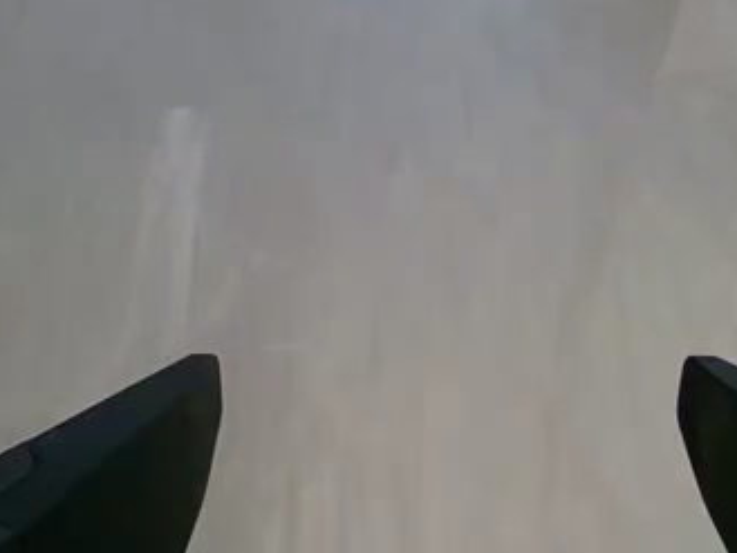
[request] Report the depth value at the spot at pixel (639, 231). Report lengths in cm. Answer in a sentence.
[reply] Measured from the camera, the spot at pixel (639, 231) is 22.5 centimeters away.
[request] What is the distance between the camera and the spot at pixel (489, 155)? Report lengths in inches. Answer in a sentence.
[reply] The distance from the camera to the spot at pixel (489, 155) is 9.9 inches.
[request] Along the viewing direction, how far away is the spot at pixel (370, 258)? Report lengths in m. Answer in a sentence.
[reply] The camera sees the spot at pixel (370, 258) at a depth of 0.224 meters.
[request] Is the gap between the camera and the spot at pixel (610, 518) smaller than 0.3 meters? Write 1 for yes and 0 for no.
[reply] 1
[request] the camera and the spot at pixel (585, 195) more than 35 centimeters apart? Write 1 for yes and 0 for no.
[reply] 0
